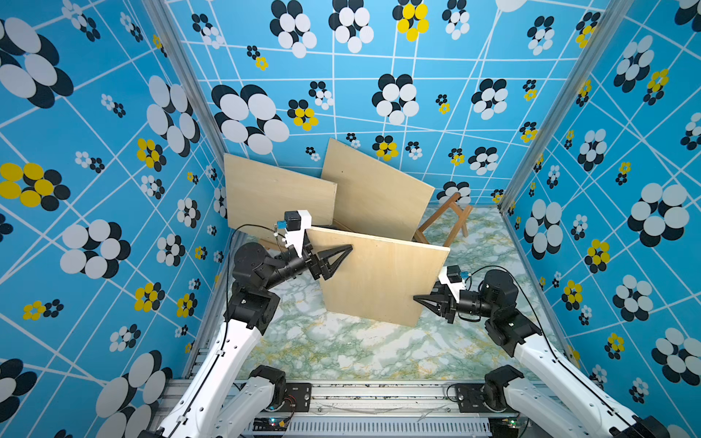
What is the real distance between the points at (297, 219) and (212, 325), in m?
0.647
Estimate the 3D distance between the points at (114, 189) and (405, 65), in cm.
84.2
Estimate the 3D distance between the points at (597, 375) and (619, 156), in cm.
62.2
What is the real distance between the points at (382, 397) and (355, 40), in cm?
103.5
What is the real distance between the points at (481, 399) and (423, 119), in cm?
90.3
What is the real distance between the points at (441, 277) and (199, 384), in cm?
49.5
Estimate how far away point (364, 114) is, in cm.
95.2
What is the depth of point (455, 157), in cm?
108.2
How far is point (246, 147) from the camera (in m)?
1.040
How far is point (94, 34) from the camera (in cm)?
55.3
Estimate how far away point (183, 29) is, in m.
0.749
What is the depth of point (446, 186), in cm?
119.9
